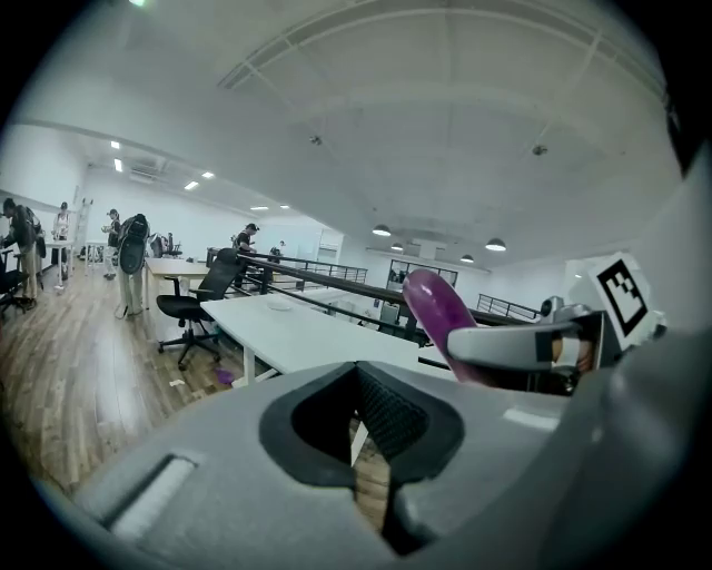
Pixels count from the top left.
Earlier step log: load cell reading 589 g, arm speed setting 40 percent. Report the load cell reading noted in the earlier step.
589 g
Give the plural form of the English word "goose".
Geese
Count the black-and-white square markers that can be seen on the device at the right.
There is one black-and-white square marker.
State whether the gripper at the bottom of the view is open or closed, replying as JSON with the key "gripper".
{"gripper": "open"}
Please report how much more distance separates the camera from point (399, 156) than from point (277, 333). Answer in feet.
6.5 ft.
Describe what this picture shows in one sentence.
A fisheye view from a gripper shows a bright open room with a wooden floor, white tables, black office chairs, several people in the background, and a shiny purple object near another gripper-like device.
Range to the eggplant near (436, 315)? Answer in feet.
0.5 ft.
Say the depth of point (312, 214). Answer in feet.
13.8 ft.
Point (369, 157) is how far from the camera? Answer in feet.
9.6 ft.
